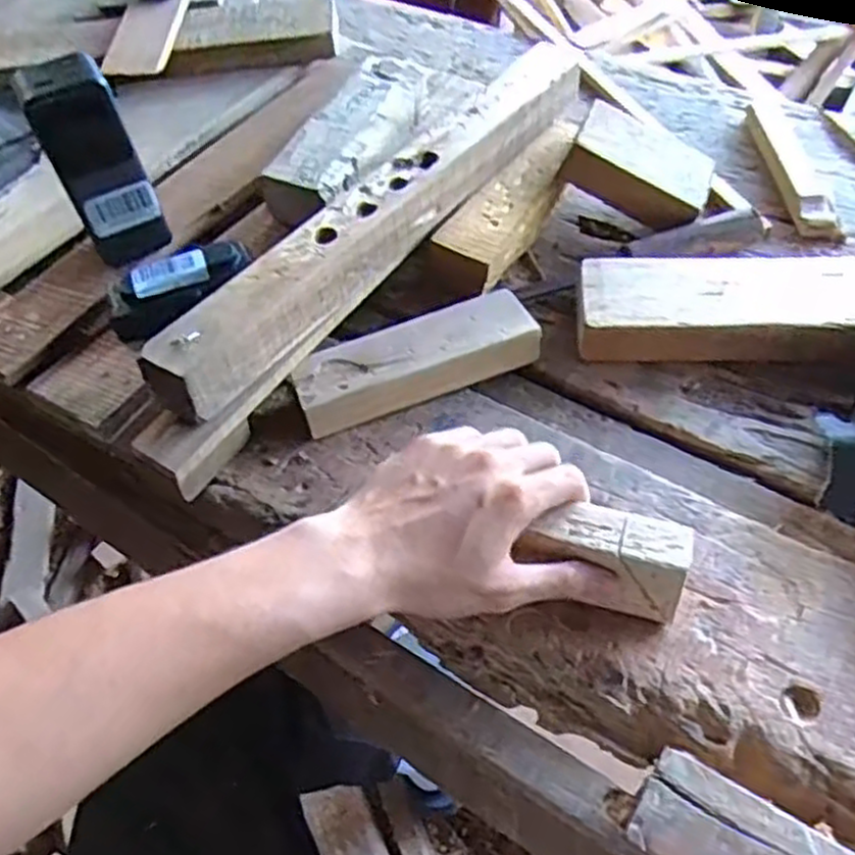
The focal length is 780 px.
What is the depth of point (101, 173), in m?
0.518
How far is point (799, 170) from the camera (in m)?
0.661
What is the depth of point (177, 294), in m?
0.528
